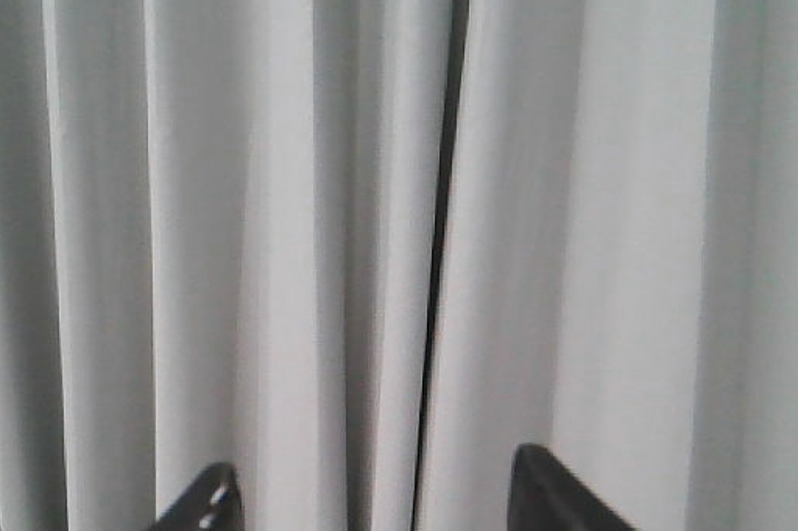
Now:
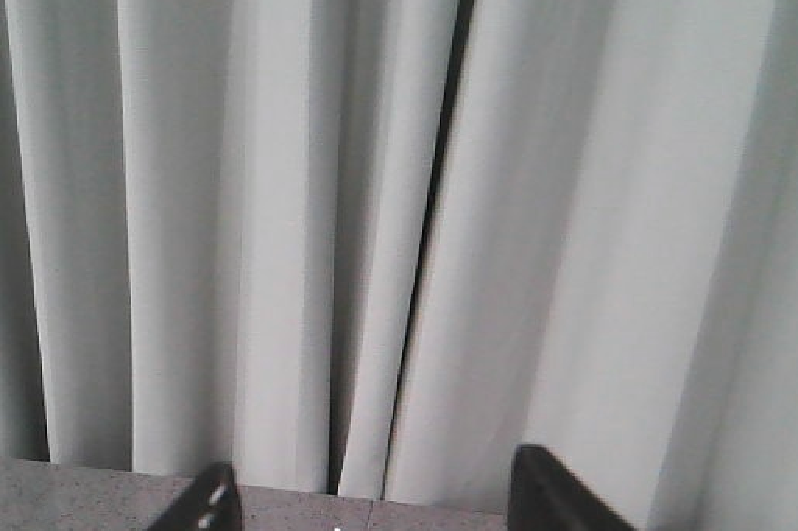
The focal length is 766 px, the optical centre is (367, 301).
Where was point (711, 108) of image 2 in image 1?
[667, 233]
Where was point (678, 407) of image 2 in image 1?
[687, 516]
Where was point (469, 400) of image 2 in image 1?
[484, 526]
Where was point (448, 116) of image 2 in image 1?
[437, 256]
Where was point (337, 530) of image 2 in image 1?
out of view
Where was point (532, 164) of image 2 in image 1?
[517, 294]
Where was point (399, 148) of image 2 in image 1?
[397, 286]
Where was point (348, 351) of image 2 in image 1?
[362, 482]
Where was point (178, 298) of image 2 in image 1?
[199, 442]
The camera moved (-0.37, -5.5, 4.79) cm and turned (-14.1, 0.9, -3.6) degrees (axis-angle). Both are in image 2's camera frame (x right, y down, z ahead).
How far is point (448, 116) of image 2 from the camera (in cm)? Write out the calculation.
In image 1: (437, 256)
Lens distortion: small
With the camera's turn undone = (437, 256) rotated by (14.1, -0.9, 3.6) degrees = (437, 65)
Shift in y = 65 - 116 = -51 px
Pixels from centre = 65 - 301 = -236 px
Depth = (focal length * move down - pixels from centre * move ahead) / shift = (766 * (-5.5) - (-236) * 4.79) / (-51) = (-4213 - (-1130.44)) / (-51) = -3082.56 / (-51) = 60.4 cm
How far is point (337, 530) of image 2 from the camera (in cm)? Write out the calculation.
In image 1: out of view, so can't triangulate
Depth: about 66.0 cm
